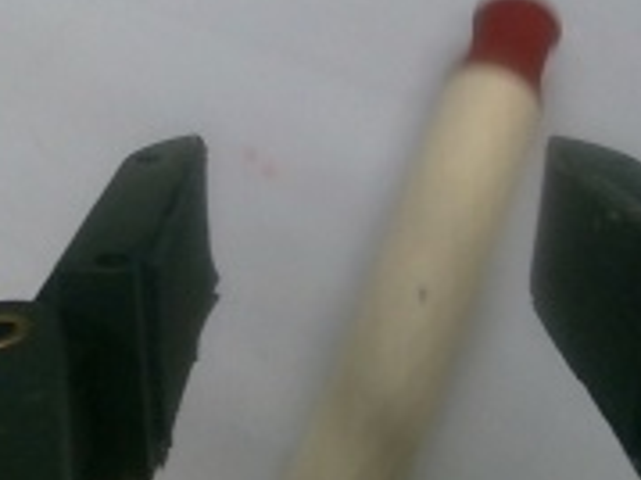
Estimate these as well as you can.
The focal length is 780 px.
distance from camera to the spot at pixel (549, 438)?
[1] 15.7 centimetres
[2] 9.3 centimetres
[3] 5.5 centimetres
[1] 15.7 centimetres
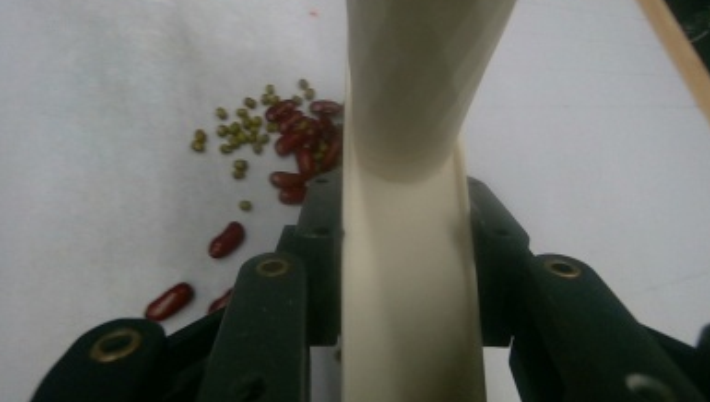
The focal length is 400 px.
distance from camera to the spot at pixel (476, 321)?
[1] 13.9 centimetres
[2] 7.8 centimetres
[2] 7.8 centimetres
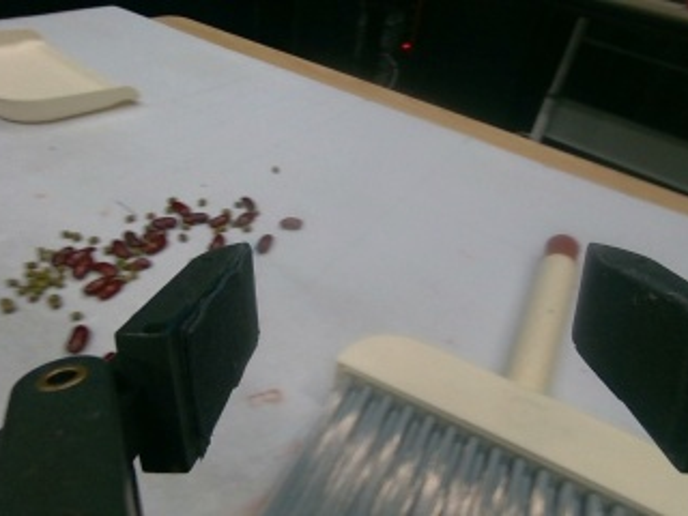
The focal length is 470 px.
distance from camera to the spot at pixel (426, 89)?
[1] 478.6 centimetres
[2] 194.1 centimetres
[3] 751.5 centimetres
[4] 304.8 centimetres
[2] 194.1 centimetres
